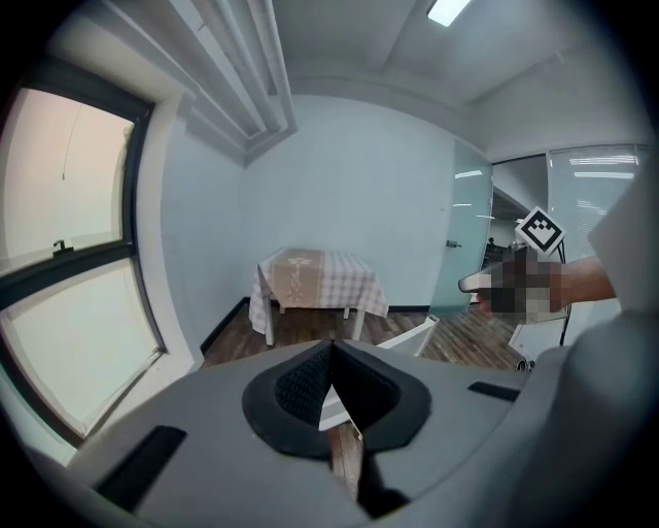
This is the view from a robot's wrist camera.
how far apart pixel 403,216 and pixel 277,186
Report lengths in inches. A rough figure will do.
55 in.
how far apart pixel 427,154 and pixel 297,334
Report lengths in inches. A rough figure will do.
98 in.
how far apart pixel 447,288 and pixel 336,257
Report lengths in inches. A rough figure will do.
65 in.
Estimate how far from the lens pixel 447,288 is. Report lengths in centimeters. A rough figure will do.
182 cm.
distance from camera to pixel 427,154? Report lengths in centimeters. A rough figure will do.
146 cm.
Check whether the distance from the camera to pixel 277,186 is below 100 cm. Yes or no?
No.
